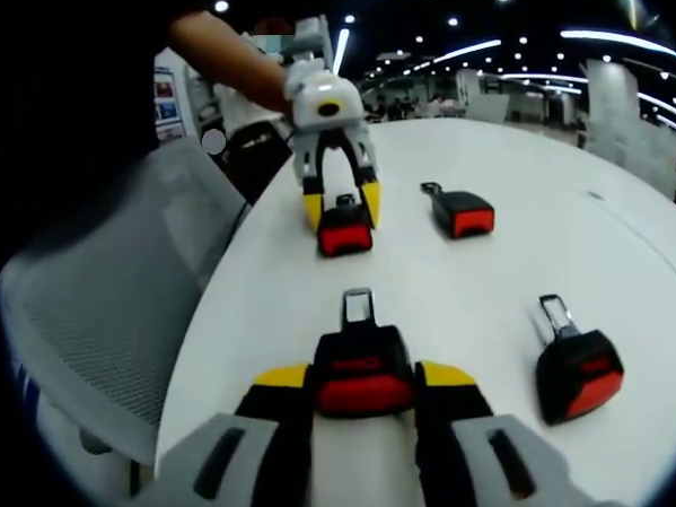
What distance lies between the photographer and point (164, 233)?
0.767ft

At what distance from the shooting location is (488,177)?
1.070 ft

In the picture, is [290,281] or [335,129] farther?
[335,129]

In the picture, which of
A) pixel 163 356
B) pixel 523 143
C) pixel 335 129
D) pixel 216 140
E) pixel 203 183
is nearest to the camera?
pixel 163 356

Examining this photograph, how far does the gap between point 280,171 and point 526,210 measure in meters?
0.616

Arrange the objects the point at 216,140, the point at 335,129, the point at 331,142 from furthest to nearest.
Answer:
the point at 216,140, the point at 331,142, the point at 335,129

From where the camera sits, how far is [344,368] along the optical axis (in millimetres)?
103

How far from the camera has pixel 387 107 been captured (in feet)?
16.735

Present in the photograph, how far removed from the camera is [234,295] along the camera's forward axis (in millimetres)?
215

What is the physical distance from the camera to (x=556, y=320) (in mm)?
106

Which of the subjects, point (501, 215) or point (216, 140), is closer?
point (501, 215)

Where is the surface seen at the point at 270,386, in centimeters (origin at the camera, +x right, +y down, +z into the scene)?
(-2.8, 5.3, 8.2)

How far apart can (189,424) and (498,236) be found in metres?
0.308

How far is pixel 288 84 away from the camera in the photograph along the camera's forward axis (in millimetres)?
207

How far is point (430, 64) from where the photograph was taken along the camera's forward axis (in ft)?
13.794

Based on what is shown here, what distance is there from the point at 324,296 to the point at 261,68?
33.6 cm

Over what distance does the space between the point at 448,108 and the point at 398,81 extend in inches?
64.43

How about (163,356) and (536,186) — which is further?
(536,186)

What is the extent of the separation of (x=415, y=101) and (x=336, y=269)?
20.811 feet

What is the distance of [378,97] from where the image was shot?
5.097 meters

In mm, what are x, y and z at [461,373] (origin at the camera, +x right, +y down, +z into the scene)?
(52, 51, 82)

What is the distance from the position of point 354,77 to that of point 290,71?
6.474 m

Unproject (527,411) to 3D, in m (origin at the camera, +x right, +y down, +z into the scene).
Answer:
(0.097, 0.082, 0.072)
